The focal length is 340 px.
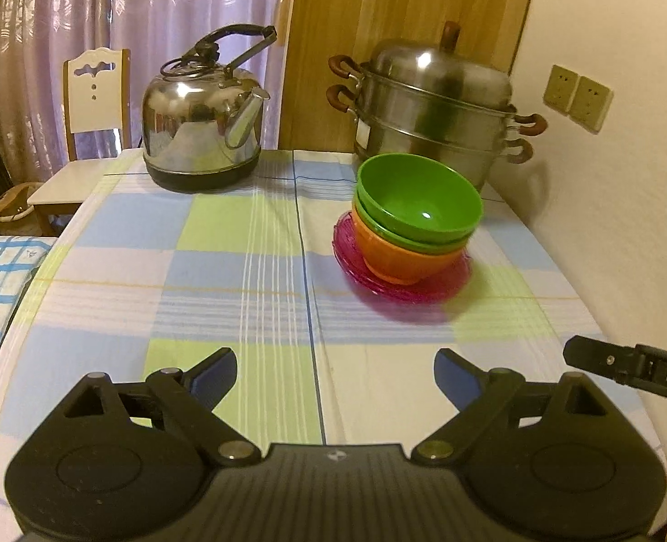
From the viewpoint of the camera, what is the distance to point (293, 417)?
0.298 meters

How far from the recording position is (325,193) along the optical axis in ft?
1.988

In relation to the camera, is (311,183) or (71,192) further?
(71,192)

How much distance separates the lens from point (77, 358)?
0.288 meters

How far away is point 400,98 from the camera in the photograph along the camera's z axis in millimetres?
464

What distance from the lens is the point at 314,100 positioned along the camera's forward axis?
657mm

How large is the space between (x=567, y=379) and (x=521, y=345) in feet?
1.219

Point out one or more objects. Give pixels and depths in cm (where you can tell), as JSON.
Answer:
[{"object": "pink plate", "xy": [354, 264]}, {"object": "orange bowl", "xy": [404, 259], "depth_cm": 36.5}]

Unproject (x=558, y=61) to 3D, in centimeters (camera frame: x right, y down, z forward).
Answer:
(46.1, -43.0, 48.1)

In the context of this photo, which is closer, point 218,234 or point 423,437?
point 423,437

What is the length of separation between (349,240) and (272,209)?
160mm

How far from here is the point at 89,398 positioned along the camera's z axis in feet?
0.236

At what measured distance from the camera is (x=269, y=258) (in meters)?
0.457

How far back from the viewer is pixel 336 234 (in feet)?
1.412

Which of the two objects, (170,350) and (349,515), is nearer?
(349,515)

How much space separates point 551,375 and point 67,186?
67.30 inches

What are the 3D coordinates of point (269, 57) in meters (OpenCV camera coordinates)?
(-0.269, -0.898, 1.207)

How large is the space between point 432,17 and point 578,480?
2.552ft
